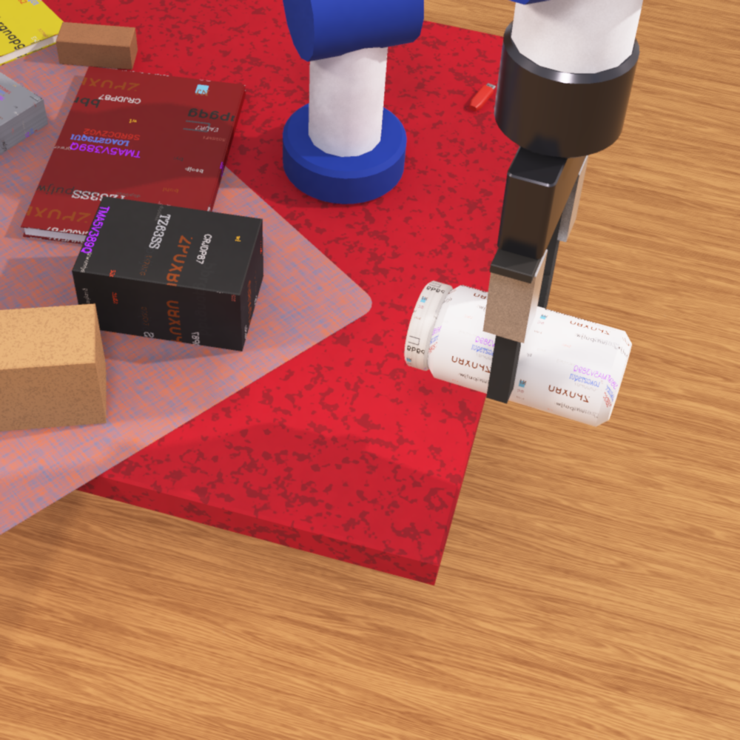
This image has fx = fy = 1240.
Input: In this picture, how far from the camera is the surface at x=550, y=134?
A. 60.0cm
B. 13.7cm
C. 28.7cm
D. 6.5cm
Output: A
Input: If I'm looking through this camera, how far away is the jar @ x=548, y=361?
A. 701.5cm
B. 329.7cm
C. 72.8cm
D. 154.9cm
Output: C
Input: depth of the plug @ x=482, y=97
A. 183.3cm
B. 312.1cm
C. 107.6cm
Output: C
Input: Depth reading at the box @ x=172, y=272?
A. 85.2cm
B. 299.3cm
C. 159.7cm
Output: A
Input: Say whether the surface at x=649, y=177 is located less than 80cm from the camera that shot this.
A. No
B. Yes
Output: A
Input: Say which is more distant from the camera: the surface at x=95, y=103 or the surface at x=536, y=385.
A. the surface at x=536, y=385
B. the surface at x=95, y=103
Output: B
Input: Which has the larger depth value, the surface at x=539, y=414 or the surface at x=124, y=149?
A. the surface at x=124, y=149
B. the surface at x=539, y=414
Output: B
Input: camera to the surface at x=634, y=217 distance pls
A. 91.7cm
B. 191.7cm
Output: B
